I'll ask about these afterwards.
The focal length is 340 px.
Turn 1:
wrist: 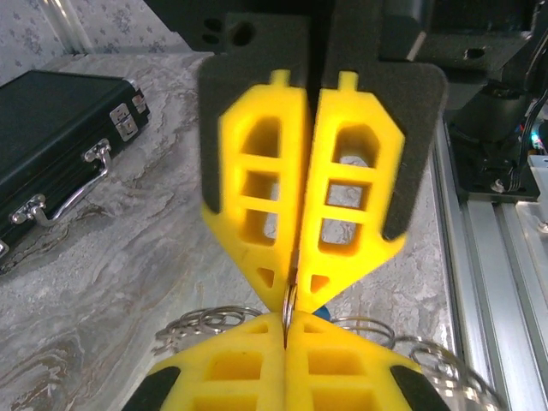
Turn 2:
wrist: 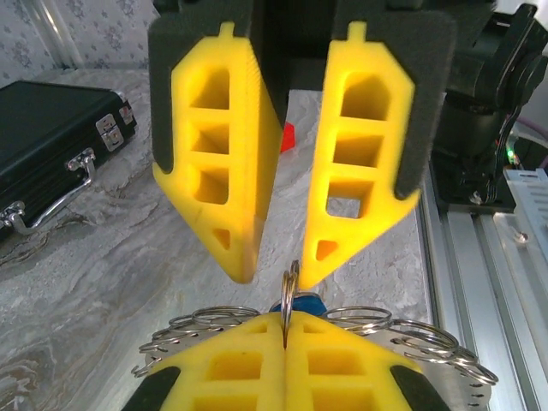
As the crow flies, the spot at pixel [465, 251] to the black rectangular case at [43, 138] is 43.3 centimeters.
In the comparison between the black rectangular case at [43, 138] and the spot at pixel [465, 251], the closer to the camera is the spot at pixel [465, 251].
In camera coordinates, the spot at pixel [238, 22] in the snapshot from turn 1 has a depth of 7.7 centimeters.
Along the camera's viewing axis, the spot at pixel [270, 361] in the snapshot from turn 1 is 6.6 centimeters out.
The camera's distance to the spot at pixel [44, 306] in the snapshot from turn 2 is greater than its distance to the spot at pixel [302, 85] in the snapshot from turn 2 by 15.2 centimeters.
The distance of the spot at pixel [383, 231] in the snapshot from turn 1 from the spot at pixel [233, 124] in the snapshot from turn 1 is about 4.4 centimeters.
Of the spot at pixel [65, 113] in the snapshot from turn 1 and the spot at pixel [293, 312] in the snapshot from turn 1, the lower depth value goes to the spot at pixel [293, 312] in the snapshot from turn 1.
